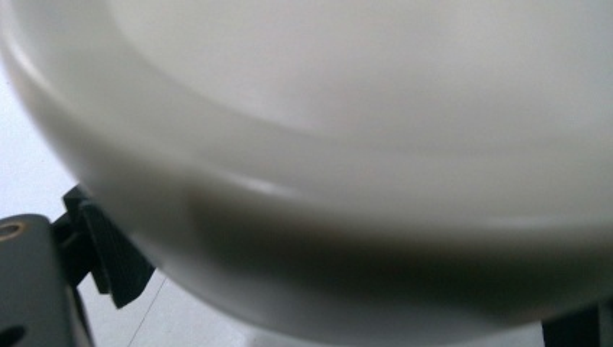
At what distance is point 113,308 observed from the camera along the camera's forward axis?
0.164 metres

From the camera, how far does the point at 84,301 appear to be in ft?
0.540

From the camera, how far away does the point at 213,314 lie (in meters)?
0.164

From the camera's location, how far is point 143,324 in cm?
16.0

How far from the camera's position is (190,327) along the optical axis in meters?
0.160

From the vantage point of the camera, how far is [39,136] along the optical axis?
0.225 metres

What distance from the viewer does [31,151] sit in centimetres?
21.7

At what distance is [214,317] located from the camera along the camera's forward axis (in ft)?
0.535
